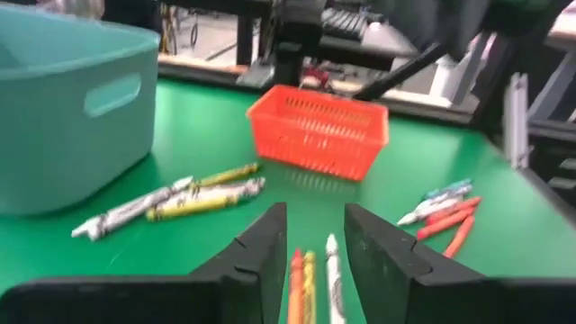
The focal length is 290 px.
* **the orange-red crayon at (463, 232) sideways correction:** Right by 15.0 cm.
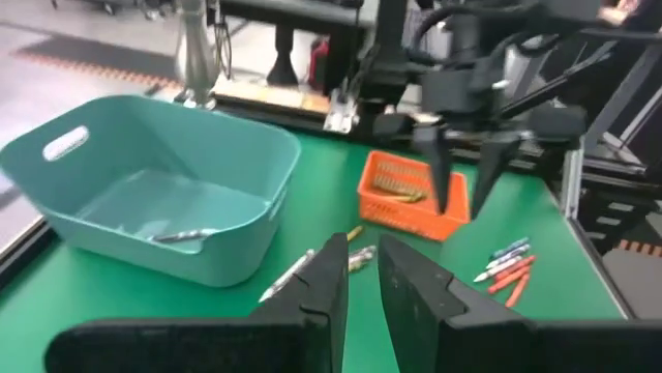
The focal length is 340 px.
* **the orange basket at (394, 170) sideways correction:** Right by 8.7 cm.
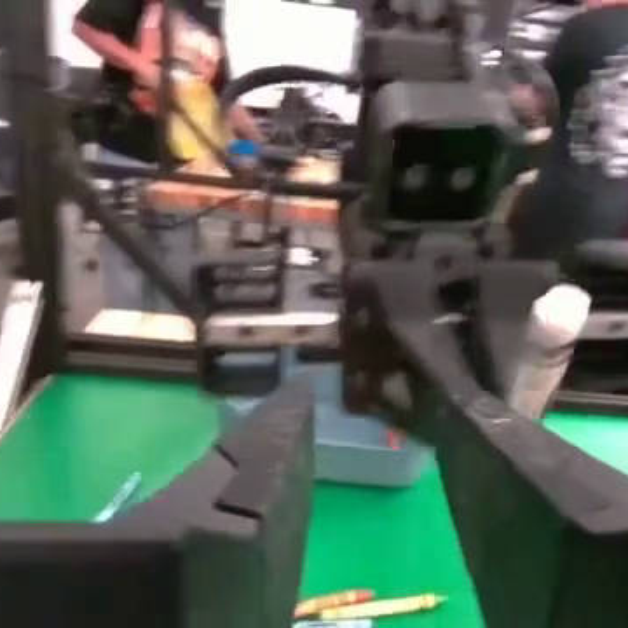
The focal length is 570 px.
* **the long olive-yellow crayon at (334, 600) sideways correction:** Left by 1.1 cm.
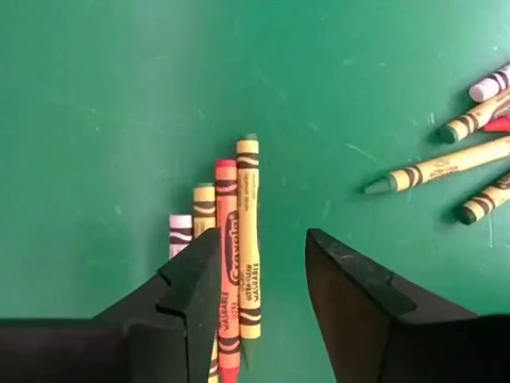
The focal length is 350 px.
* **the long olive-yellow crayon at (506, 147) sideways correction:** Right by 10.6 cm.
